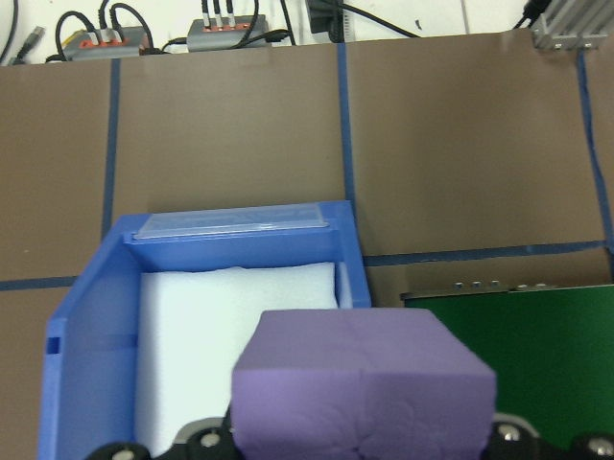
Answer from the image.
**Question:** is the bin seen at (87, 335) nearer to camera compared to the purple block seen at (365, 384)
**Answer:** No

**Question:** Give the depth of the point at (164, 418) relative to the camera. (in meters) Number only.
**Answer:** 0.36

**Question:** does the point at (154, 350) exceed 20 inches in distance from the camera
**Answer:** No

